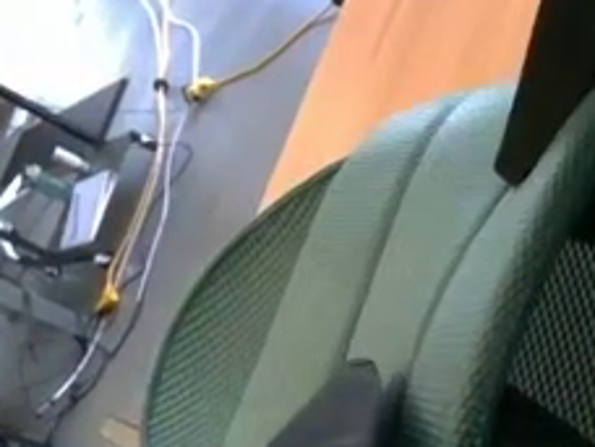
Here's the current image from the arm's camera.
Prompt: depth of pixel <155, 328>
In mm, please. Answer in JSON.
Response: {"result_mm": 2750}

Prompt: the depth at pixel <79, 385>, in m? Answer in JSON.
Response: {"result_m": 2.983}

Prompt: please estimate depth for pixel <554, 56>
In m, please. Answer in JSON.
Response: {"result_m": 0.094}

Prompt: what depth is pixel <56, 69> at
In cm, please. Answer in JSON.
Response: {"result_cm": 454.7}

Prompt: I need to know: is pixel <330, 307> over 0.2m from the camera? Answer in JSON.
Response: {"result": false}

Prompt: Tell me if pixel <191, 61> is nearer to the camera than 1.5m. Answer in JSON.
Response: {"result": false}

